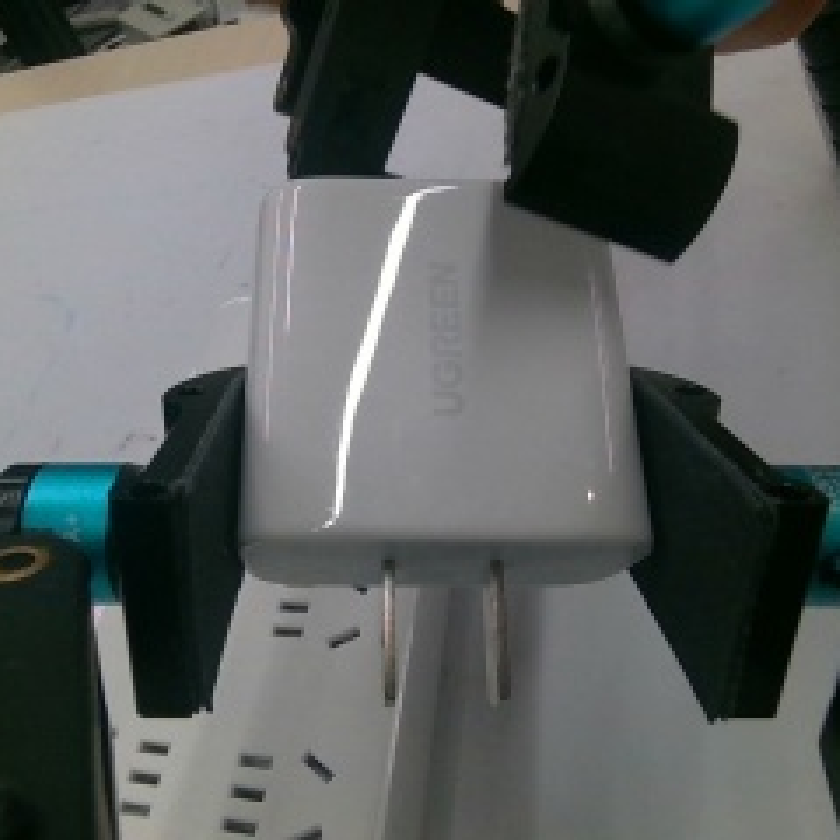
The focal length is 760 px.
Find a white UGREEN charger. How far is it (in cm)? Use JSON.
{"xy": [442, 460], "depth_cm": 7.8}
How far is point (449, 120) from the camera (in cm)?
35.7
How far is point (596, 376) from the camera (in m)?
0.082
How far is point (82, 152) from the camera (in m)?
0.443
